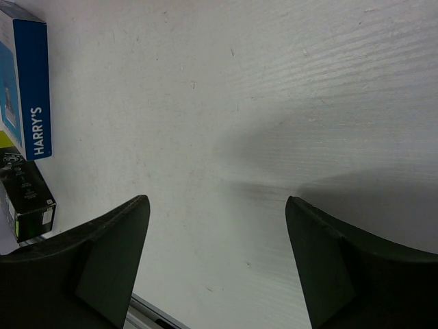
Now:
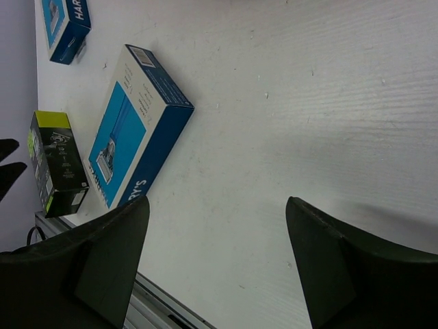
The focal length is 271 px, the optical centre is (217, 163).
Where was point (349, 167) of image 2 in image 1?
[286, 155]
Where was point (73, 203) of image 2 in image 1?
[44, 222]
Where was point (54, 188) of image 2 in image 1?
[16, 213]
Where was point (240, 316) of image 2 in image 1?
[214, 318]
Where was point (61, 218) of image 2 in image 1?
[40, 236]
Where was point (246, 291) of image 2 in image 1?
[215, 294]
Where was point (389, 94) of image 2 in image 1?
[313, 67]
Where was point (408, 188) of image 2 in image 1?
[349, 172]
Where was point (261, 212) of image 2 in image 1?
[212, 212]
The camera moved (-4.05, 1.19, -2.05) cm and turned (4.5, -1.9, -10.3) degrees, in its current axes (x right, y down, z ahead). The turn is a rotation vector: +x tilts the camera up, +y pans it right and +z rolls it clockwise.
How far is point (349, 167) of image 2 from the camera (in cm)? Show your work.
In image 1: (286, 155)
Lens distortion: small
Corrected for the turn = (286, 155) rotated by (-4.5, 1.9, 10.3) degrees = (294, 190)
Parallax in x = 294 − 349 = -55 px
Pixels from centre = 294 − 217 = 77 px
Depth = (focal length × move right − pixels from centre × move ahead) / parallax = (271 × (-4.05) − 77 × (-2.05)) / (-55) = (-1097.55 − (-157.85)) / (-55) = -939.7 / (-55) = 17.1 cm
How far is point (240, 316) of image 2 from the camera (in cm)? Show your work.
In image 1: (214, 318)
Lens distortion: small
Corrected for the turn = (214, 318) rotated by (-4.5, 1.9, 10.3) degrees = (192, 345)
Parallax in x = 192 − 240 = -48 px
Pixels from centre = 192 − 217 = -25 px
Depth = (focal length × move right − pixels from centre × move ahead) / parallax = (271 × (-4.05) − (-25) × (-2.05)) / (-48) = (-1097.55 − 51.25) / (-48) = -1148.8 / (-48) = 23.9 cm
